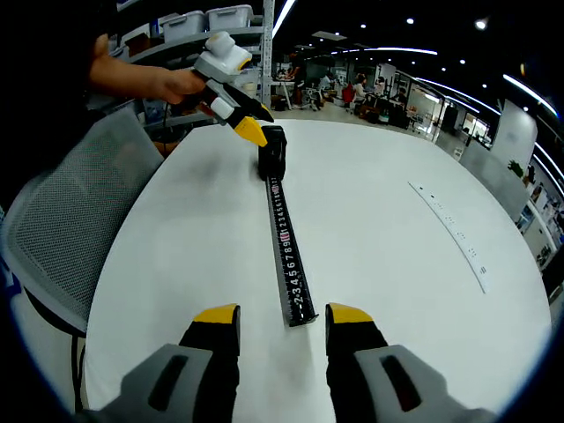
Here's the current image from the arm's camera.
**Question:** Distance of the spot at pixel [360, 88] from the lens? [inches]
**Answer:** 148.5 inches

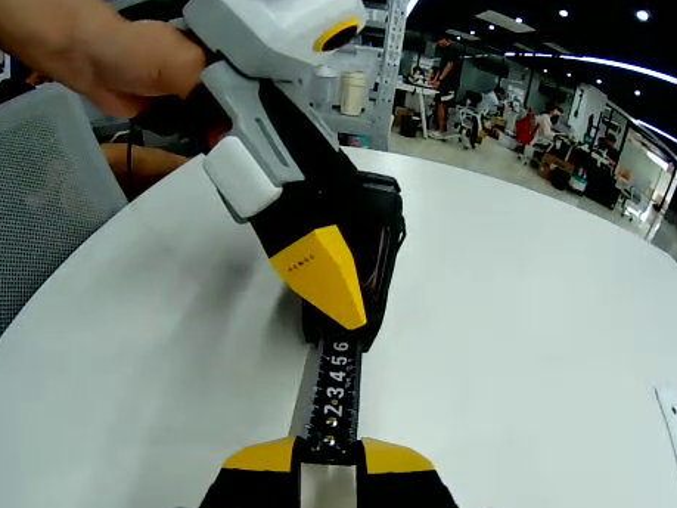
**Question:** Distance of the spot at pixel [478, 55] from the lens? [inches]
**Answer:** 174.8 inches

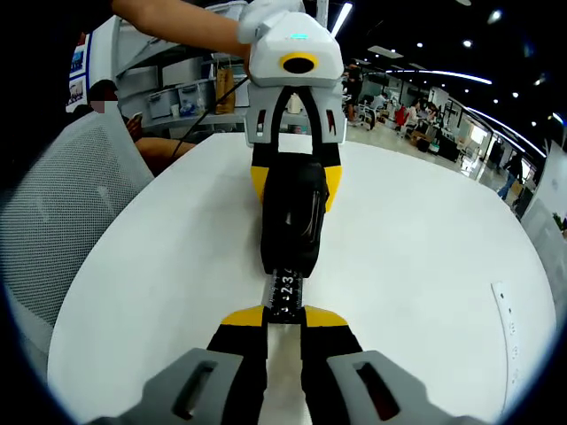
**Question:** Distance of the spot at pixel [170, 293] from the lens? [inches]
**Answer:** 5.3 inches

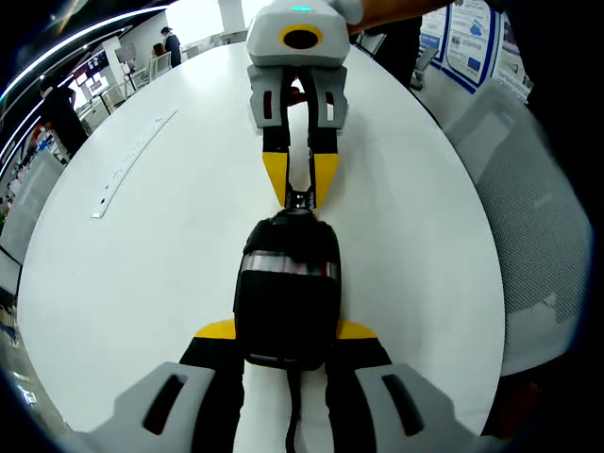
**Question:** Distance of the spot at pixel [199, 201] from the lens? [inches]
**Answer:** 7.9 inches

